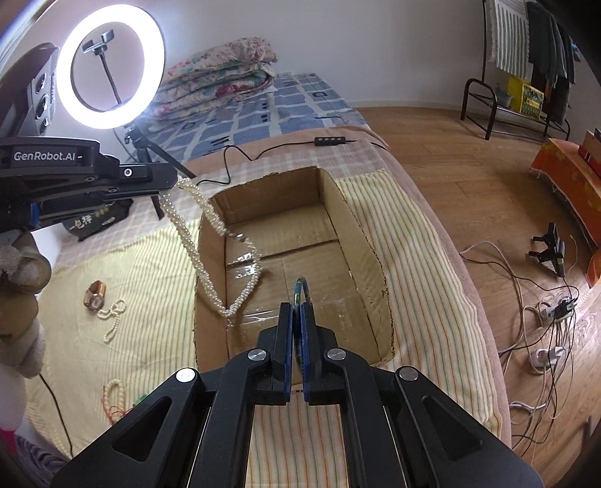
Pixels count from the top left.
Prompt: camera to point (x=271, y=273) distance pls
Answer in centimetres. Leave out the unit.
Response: 28.1

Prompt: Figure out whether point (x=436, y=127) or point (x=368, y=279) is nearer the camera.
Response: point (x=368, y=279)

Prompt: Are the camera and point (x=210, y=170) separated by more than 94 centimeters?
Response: No.

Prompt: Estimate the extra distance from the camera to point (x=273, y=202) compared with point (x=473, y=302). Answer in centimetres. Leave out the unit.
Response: 11.2

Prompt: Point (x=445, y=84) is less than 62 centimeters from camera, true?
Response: No.

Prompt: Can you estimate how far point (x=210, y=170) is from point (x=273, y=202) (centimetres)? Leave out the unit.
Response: 24.5

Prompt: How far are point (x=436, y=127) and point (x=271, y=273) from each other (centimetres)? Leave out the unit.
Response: 150.6

